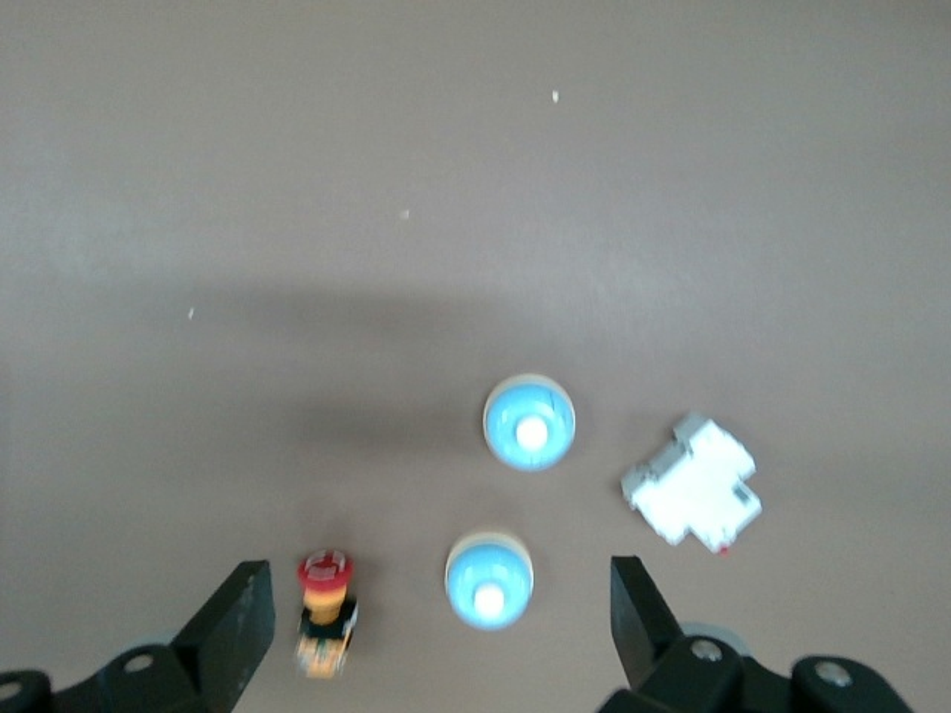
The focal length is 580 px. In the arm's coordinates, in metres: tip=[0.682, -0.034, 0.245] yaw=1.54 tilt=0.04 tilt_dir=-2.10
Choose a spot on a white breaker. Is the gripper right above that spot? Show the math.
White breaker: pixel (691, 489)
Where the gripper would land: (473, 409)
Offset right in the picture ≈ 0.144 m
Offset up in the picture ≈ -0.049 m
Picture right, in the arm's axes = (cos(yaw), sin(yaw)) = (cos(1.54), sin(1.54)) = (0.031, 1.000)
Picture up, in the arm's axes = (-sin(yaw), cos(yaw)) = (-1.000, 0.031)
Move = offset right × picture right + offset up × picture up = 0.144 × (0.031, 1.000) + (-0.049) × (-1.000, 0.031) = (0.053, 0.142) m
Target = tip + move = (0.682, -0.034) + (0.053, 0.142) = (0.735, 0.108) m
Distance to move = √(0.053² + 0.142²) = 0.152 m
Lined up (within 0.02 m)? 0.152 ≥ 0.02, so no
